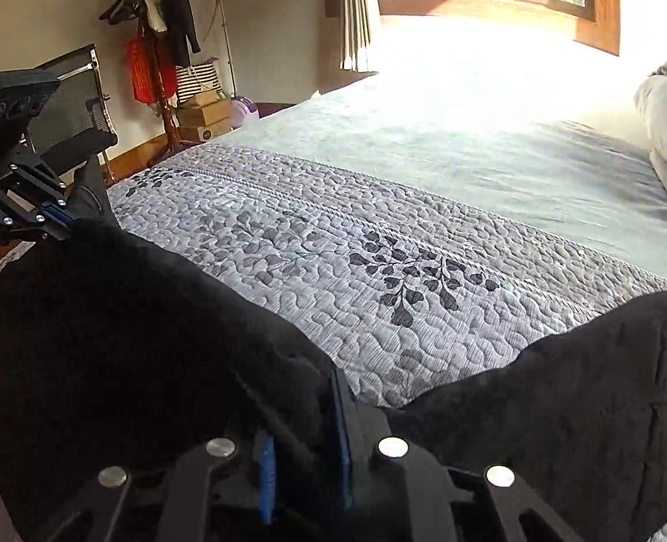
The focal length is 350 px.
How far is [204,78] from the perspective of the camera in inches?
84.81

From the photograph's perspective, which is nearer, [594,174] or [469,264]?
[469,264]

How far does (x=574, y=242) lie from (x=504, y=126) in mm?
625

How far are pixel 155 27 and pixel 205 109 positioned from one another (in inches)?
30.48

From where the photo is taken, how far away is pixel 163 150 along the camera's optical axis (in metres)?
2.198

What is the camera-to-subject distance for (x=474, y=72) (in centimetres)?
146.6

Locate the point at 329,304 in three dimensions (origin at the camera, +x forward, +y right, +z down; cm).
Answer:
(37.7, -0.4, 3.6)

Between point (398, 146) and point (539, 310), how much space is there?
1.794 ft

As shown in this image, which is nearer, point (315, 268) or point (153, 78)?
point (315, 268)

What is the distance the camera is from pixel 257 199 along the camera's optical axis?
57.8cm

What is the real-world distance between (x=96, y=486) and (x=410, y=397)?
0.262m

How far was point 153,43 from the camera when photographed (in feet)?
5.247

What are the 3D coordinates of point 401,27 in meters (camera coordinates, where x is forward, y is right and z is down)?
(1.619, 0.406, -1.377)

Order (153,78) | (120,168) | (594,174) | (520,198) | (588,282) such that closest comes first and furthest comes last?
1. (588,282)
2. (520,198)
3. (594,174)
4. (153,78)
5. (120,168)

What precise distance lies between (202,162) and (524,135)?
88.2 cm

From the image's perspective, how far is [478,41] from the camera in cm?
141.1

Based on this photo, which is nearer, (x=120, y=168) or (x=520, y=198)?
(x=520, y=198)

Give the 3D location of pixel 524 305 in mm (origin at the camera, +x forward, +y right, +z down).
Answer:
(366, 224, 36)

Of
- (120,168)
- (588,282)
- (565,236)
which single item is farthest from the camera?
(120,168)

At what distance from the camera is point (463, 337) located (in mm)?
331

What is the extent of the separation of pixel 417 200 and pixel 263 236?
0.860ft

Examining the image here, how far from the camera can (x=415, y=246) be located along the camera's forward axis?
0.462 metres

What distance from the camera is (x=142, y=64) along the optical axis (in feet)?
5.504
